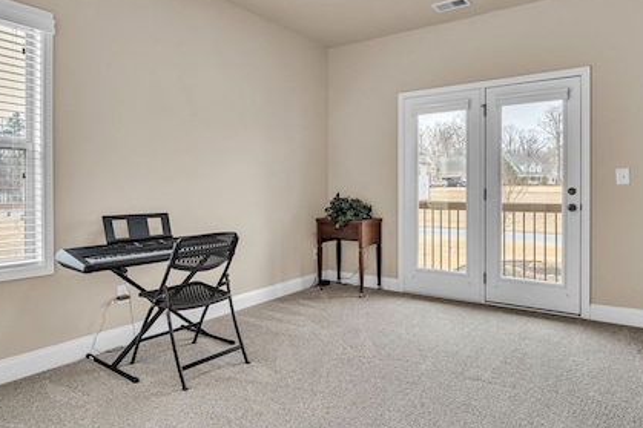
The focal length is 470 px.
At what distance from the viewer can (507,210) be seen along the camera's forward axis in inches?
169

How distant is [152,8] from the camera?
3.32 m

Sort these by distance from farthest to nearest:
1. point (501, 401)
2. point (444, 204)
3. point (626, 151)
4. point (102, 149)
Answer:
point (444, 204)
point (626, 151)
point (102, 149)
point (501, 401)

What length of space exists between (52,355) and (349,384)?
5.86 ft

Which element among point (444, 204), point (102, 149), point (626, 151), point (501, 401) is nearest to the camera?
point (501, 401)

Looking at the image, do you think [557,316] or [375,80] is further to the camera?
[375,80]

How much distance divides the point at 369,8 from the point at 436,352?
114 inches

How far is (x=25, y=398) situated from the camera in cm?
243

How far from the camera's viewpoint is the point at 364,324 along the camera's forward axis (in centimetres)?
381

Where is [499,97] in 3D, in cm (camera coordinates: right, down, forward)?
(159, -105, 427)

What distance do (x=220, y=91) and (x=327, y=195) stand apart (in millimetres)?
1895

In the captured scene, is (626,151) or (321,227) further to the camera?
(321,227)

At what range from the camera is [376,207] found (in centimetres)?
506

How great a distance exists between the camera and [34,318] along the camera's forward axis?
2727mm

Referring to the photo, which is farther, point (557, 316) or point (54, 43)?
point (557, 316)

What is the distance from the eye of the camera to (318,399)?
250cm

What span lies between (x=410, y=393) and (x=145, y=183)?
224cm

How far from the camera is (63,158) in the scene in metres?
2.83

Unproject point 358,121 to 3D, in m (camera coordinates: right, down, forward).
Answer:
(0.39, -1.01, 5.13)

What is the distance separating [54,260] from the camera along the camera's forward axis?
9.14 ft

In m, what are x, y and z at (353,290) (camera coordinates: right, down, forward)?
(0.32, 0.79, 4.94)

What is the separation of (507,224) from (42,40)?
3.87m

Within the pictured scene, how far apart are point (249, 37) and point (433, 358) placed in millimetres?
3099
